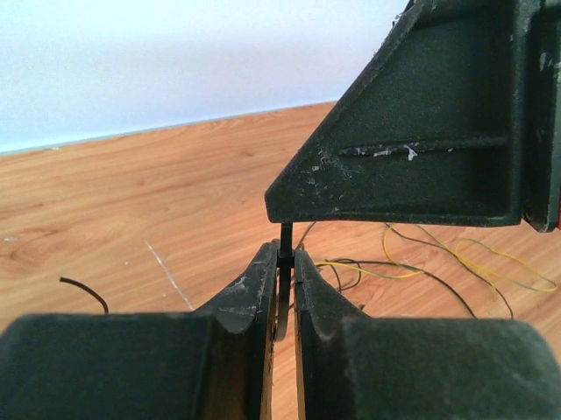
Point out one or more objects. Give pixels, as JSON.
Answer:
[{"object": "zip tie", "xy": [286, 241]}]

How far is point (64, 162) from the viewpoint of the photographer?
408 millimetres

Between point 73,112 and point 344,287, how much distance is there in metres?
0.39

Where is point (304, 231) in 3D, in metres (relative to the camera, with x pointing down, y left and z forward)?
(0.022, -0.022, 0.408)

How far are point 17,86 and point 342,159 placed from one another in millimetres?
429

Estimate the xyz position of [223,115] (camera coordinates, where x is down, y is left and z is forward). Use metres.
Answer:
(-0.157, 0.101, 0.551)

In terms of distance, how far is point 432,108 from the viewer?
0.327ft

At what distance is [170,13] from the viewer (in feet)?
1.33

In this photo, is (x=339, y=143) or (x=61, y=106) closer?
(x=339, y=143)

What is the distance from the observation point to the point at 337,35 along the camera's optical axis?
55.9 cm

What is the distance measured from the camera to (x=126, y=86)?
0.44 metres

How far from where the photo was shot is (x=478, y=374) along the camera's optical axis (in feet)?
0.10

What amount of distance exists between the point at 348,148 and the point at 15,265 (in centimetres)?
34.3

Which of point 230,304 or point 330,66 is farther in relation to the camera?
point 330,66

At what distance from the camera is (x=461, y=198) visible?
10.5cm

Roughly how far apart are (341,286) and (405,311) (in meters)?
0.07

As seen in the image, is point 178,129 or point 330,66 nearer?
point 178,129

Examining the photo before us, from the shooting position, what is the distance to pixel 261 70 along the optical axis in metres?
0.53
